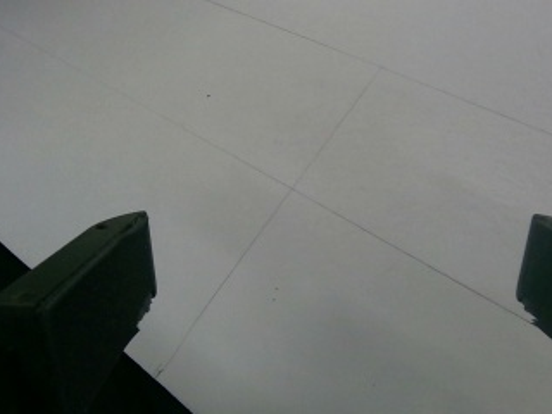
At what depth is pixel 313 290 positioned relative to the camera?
0.17 m

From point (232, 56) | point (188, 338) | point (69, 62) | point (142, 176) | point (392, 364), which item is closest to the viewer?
point (392, 364)

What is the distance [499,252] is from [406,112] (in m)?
0.09

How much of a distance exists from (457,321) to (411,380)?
32 millimetres

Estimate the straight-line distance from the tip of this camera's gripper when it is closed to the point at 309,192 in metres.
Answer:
0.08

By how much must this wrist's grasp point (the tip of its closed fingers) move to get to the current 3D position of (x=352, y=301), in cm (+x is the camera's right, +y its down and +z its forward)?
(1.9, 3.6, 5.6)

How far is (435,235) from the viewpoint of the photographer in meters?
0.17

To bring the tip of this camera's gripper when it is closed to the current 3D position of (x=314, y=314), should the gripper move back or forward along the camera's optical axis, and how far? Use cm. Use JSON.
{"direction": "forward", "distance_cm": 5.7}

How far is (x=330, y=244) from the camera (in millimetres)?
181

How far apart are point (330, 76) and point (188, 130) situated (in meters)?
0.09

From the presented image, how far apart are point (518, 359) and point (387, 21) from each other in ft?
0.66

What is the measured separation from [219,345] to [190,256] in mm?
47

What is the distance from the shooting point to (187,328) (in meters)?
0.18

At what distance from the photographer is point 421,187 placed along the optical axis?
0.18 meters

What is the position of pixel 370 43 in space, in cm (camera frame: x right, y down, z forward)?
(5.8, -10.0, 22.6)

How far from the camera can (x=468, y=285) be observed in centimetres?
16.1

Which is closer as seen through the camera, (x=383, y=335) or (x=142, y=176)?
(x=383, y=335)

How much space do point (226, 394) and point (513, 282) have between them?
0.441ft

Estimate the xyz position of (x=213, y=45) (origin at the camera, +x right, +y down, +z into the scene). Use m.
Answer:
(-0.041, -0.106, 0.248)

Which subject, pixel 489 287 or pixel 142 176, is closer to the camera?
pixel 489 287

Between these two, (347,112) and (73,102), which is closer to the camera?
(347,112)

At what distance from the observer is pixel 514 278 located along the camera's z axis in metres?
0.16

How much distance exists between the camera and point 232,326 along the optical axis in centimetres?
17.4

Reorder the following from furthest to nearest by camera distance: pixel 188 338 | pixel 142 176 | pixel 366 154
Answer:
pixel 142 176
pixel 366 154
pixel 188 338

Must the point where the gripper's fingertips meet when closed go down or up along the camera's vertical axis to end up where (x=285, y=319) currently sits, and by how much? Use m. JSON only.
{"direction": "down", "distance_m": 0.045}

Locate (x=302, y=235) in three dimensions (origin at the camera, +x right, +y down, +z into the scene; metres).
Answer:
(0.014, 0.014, 0.185)

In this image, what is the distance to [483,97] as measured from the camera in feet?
0.65
